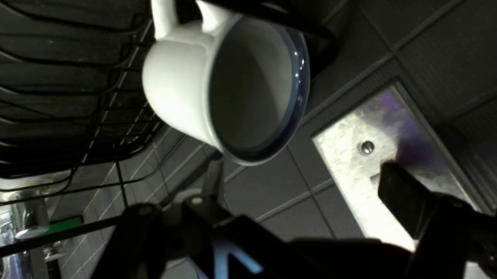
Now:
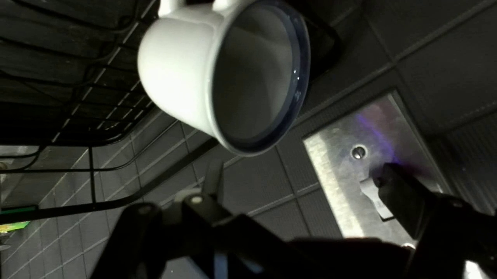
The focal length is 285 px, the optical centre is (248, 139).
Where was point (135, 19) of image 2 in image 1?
[134, 44]
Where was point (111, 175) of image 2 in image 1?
[141, 184]
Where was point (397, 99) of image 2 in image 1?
[401, 89]
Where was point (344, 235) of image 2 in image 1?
[363, 231]
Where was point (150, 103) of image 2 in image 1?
hidden
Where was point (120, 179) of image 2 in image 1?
[149, 187]
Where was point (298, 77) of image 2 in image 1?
[299, 81]
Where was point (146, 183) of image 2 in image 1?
[173, 189]
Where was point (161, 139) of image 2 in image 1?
[180, 147]
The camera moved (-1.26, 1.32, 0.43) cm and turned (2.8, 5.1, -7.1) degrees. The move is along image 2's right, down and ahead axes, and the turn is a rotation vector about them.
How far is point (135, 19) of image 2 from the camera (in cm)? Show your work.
In image 1: (134, 44)
Lens distortion: small
Without the rotation = (134, 44) rotated by (-2.8, -5.1, 7.1) degrees = (118, 41)
Disparity in y = 41 − 19 = 22 px
Pixels from centre = 41 − 139 = -98 px
Depth = (focal length × move down − pixels from centre × move ahead) ÷ disparity = (285 × 1.32 − (-98) × 0.43) ÷ 22 = (376.2 − (-42.14)) ÷ 22 = 418.34 ÷ 22 = 19.0 cm
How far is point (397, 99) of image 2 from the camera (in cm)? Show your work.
In image 1: (401, 89)
Lens distortion: small
Without the rotation = (401, 89) rotated by (-2.8, -5.1, 7.1) degrees = (373, 122)
Disparity in x = 373 − 397 = -24 px
Pixels from centre = 373 − 248 = 125 px
Depth = (focal length × move right − pixels from centre × move ahead) ÷ disparity = (285 × (-1.26) − 125 × 0.43) ÷ (-24) = (-359.1 − 53.75) ÷ (-24) = -412.85 ÷ (-24) = 17.2 cm
